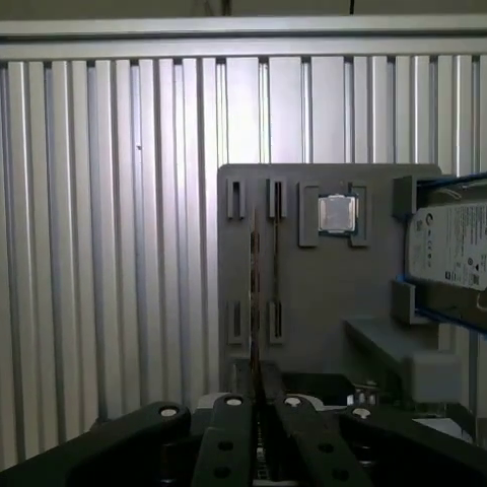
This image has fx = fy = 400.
Guess how far the small square chip is from the lens. Measure in meters. Answer: 0.357 metres
In this image, is the small square chip narrower than 0.07 metres? True or false? Answer: true
